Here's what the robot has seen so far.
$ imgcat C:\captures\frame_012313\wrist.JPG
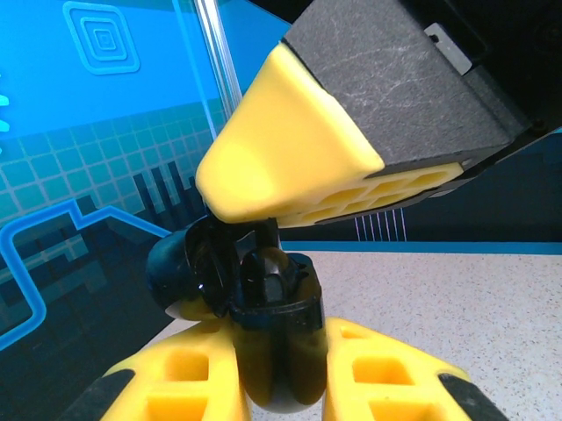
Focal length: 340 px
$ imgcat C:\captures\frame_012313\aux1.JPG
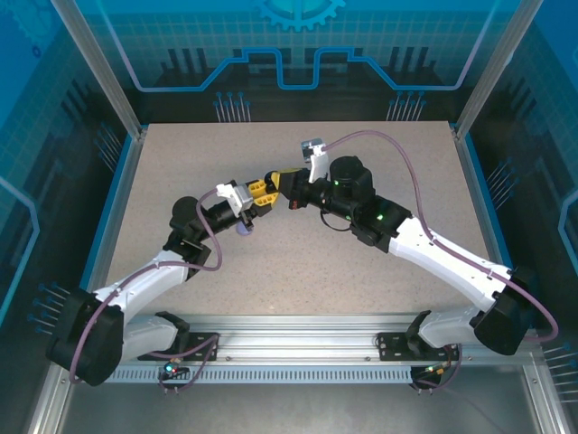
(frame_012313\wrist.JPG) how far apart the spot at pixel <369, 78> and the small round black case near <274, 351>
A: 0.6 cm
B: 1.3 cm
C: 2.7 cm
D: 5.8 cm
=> D
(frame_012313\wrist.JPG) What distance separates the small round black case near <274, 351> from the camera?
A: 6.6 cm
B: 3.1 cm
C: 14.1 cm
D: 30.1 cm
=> A
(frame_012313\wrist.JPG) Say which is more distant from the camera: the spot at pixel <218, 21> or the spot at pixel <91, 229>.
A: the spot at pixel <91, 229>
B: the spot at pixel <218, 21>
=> B
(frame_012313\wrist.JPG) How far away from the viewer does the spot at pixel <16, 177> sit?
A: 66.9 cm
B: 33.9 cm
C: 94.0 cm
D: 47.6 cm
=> D
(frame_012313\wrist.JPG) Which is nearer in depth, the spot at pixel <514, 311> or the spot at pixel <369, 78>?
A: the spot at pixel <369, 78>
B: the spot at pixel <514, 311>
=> A
